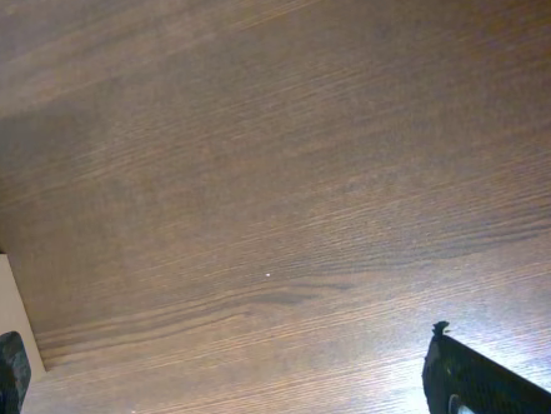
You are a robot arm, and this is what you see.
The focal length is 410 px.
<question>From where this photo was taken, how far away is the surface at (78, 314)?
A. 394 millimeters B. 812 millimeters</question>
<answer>A</answer>
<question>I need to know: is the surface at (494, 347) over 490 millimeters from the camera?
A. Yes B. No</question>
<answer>B</answer>
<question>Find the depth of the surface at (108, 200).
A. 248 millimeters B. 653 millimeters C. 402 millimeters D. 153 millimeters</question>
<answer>C</answer>
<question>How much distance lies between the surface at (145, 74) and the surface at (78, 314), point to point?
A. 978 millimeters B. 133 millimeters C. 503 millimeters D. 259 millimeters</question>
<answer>D</answer>
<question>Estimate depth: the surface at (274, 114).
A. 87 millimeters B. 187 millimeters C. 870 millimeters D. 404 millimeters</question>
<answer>D</answer>
